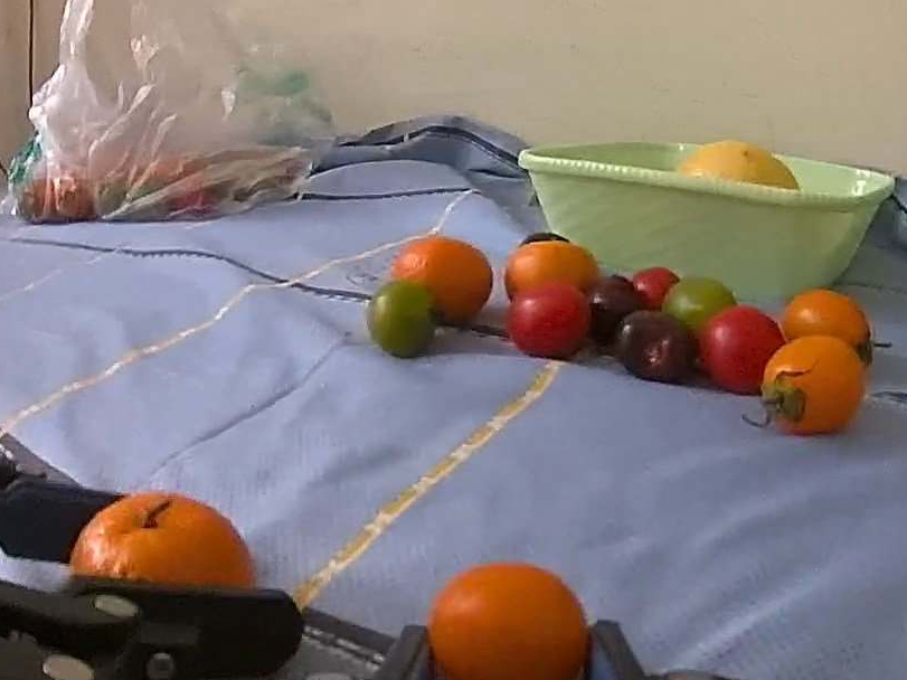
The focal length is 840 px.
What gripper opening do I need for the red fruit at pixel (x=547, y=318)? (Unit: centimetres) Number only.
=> 2.9
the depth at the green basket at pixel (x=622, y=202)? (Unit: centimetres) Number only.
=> 36.2
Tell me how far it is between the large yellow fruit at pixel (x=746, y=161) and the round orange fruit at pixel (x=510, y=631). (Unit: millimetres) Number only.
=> 286
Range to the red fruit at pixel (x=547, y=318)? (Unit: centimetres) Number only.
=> 28.4
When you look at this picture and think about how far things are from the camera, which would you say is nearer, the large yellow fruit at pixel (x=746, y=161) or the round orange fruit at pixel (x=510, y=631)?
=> round orange fruit
